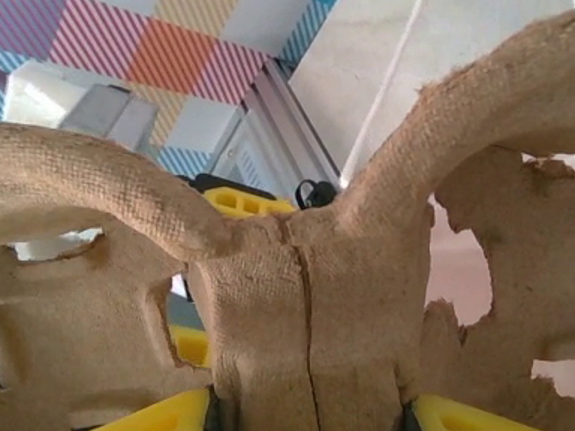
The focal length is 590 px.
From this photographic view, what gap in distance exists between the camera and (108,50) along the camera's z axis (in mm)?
656

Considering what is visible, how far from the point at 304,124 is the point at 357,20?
128 mm

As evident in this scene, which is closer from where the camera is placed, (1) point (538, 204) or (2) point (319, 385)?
(2) point (319, 385)

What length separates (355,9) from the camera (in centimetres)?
61.7

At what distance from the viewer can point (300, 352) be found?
80 mm

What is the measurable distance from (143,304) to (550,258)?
80mm

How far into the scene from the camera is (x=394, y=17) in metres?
0.568

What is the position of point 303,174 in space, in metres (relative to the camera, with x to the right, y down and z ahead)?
(0.018, -0.046, 0.658)

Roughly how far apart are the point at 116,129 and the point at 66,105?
22mm

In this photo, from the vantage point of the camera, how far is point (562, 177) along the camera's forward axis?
105mm

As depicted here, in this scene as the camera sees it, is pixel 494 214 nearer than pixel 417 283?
No

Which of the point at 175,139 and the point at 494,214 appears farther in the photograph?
the point at 175,139

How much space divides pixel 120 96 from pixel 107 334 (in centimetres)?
10.1

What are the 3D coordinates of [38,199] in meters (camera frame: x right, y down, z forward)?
(-0.034, -0.002, 0.081)

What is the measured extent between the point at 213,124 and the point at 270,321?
735 mm

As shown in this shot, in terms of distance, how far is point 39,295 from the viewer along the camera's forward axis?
121mm

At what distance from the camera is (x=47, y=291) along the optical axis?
120 millimetres

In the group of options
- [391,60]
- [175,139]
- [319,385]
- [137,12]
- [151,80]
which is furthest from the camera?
[175,139]

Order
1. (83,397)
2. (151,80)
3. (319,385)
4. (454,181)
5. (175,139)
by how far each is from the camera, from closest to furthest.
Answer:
(319,385), (454,181), (83,397), (151,80), (175,139)

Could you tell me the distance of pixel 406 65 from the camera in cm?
54.7

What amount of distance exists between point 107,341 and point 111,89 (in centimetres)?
10.4

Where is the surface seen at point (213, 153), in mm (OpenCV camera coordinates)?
(-103, -87, 828)

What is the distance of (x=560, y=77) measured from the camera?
66 mm
